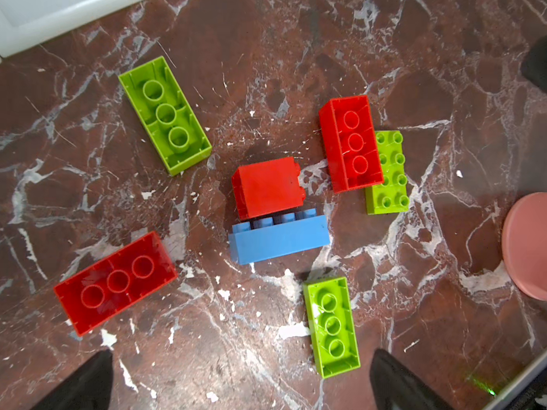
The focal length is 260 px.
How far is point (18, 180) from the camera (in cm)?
16.9
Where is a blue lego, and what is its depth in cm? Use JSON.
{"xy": [294, 232], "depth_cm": 17.3}
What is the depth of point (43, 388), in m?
0.166
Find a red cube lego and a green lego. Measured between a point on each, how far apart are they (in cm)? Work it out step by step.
Red cube lego: at (269, 190), depth ≈ 17.0 cm
Green lego: at (158, 100), depth ≈ 16.9 cm
Offset in the image plane ≈ 9.1 cm
Depth offset = 17.0 - 16.9 = 0.1 cm
Distance = √(offset in the image plane² + depth offset²) = √(9.1² + 0.1²) = 9.1 cm
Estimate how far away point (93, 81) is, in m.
0.181
